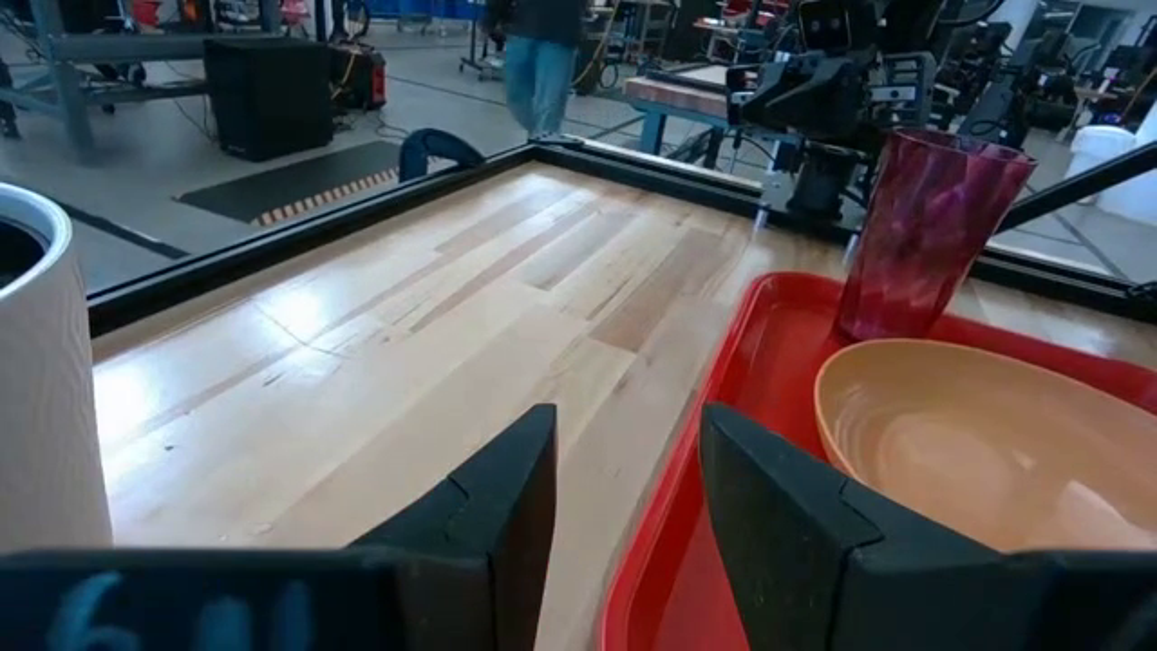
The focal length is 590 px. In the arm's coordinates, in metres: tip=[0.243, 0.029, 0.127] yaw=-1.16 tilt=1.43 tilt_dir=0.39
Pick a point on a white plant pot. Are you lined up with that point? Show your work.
White plant pot: at (55, 505)
Spot straight below the gripper: below the image
Offset right in the image ≈ -0.147 m
Offset up in the image ≈ 0.029 m
Image right, in the arm's axes = (cos(yaw), sin(yaw)) = (cos(-1.16), sin(-1.16)) = (0.399, -0.917)
Image up, in the arm's axes = (-sin(yaw), cos(yaw)) = (0.917, 0.399)
Move = offset right × image right + offset up × image up = -0.147 × (0.399, -0.917) + 0.029 × (0.917, 0.399) = (-0.032, 0.146) m
Goal = tip + move = (0.243, 0.029) + (-0.032, 0.146) = (0.211, 0.175) m
Distance to move = √((-0.032)² + 0.146²) = 0.149 m
Lined up (within 0.02 m)? 0.149 ≥ 0.02, so no
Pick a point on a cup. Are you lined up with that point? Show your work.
Cup: at (953, 178)
Spot straight below the gripper: below the image
Offset right in the image ≈ 0.224 m
Offset up in the image ≈ 0.284 m
Image right, in the arm's axes = (cos(yaw), sin(yaw)) = (cos(-1.16), sin(-1.16)) = (0.399, -0.917)
Image up, in the arm's axes = (-sin(yaw), cos(yaw)) = (0.917, 0.399)
Move = offset right × image right + offset up × image up = 0.224 × (0.399, -0.917) + 0.284 × (0.917, 0.399) = (0.350, -0.092) m
Goal = tip + move = (0.243, 0.029) + (0.350, -0.092) = (0.593, -0.063) m
Distance to move = √(0.350² + (-0.092)²) = 0.362 m
Lined up (within 0.02 m)? 0.362 ≥ 0.02, so no
